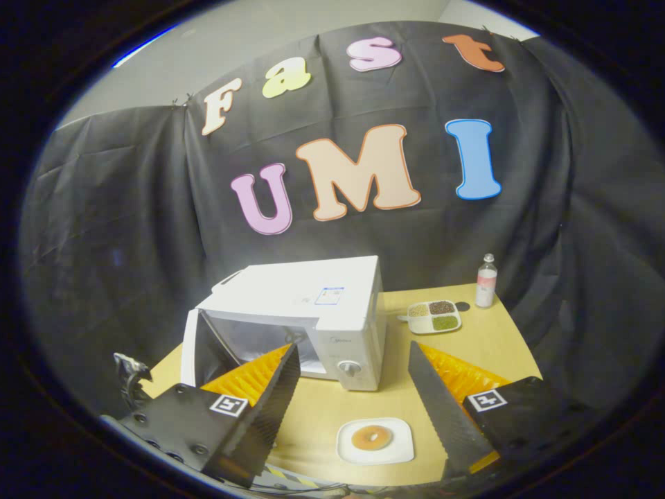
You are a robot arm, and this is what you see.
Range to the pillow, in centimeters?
pillow not visible
How far back from the lens is the surface at (197, 276), in centimeters?
97 centimeters
For the surface at (286, 188) and the divided tray at (436, 317), how much farther from the camera is the first, in centimeters?
20 centimeters
At which pixel can you see the microwave, and how far away, in centimeters?
(316, 312), 36 centimeters
Is the surface at (395, 328) further away from the camera than the surface at (186, 220)?
no
